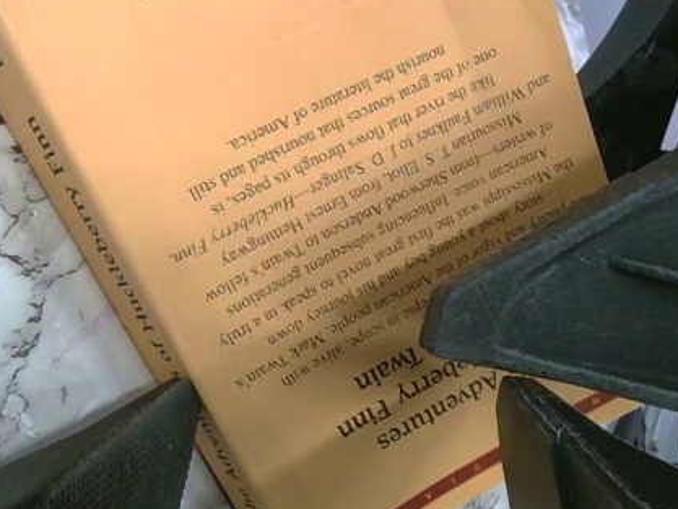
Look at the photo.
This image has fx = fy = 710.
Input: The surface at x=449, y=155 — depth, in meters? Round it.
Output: Somewhere near 0.15 m.
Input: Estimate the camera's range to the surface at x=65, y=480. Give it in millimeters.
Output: It's about 89 mm away.
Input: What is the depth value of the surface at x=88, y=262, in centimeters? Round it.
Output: I'd estimate 15 cm.
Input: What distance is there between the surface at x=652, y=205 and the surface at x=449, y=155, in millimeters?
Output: About 44 mm apart.
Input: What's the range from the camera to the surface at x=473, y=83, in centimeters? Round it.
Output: Around 15 cm.
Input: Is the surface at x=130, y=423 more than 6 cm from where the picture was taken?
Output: yep
